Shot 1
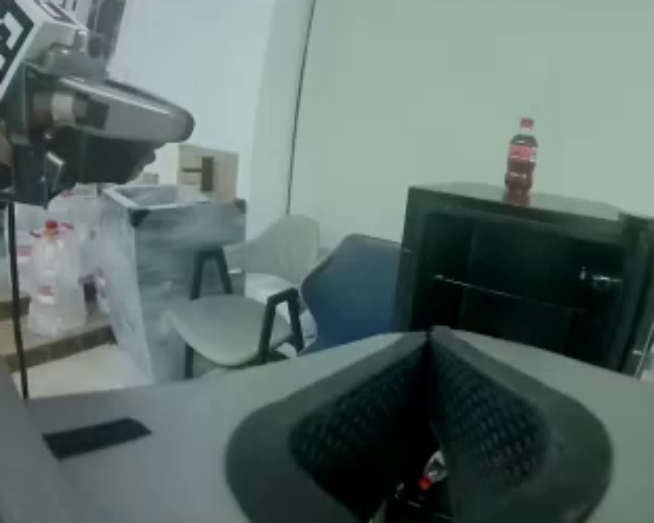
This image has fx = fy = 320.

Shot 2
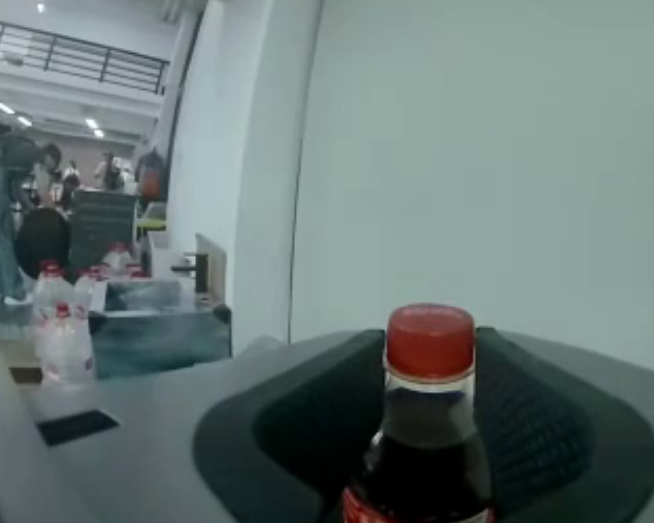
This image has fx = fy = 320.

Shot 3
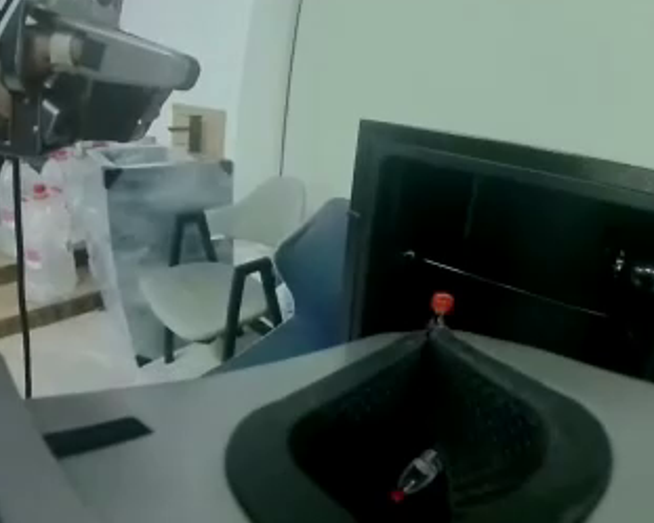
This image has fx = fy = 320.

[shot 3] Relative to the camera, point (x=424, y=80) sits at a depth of 88.6 cm.
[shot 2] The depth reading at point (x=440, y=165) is 68.4 cm.
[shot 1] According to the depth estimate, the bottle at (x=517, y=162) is 52.0 cm from the camera.
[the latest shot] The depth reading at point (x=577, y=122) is 61.9 cm.
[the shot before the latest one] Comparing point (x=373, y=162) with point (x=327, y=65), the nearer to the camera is point (x=373, y=162).
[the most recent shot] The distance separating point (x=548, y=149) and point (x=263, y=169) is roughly 136.4 cm.
